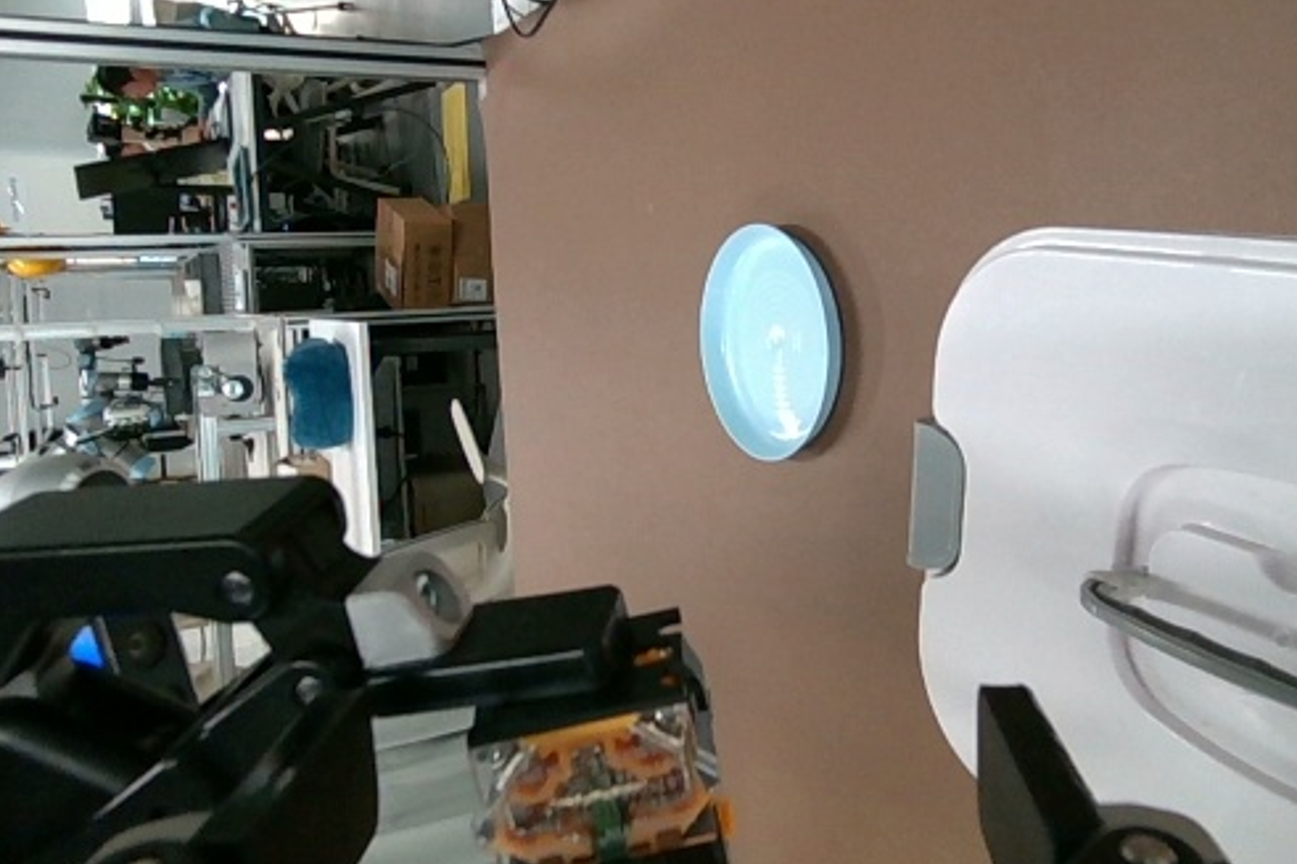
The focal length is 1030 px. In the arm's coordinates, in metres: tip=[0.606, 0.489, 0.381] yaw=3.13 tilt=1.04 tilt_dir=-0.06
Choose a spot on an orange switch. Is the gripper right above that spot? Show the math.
Orange switch: pixel (593, 793)
Spot straight below the gripper: (675, 706)
Gap right in the image ≈ -0.002 m
Gap up in the image ≈ -0.012 m
Image right, in the arm's axes = (cos(yaw), sin(yaw)) = (cos(3.13), sin(3.13)) = (-1.000, 0.012)
Image up, in the arm's axes = (-sin(yaw), cos(yaw)) = (-0.012, -1.000)
Move = gap right × image right + gap up × image up = -0.002 × (-1.000, 0.012) + (-0.012) × (-0.012, -1.000) = (0.002, 0.012) m
New position = tip + move = (0.606, 0.489) + (0.002, 0.012) = (0.608, 0.501) m
Distance to move = √(0.002² + 0.012²) = 0.012 m
Lined up (within 0.02 m)? 0.012 < 0.02, so yes
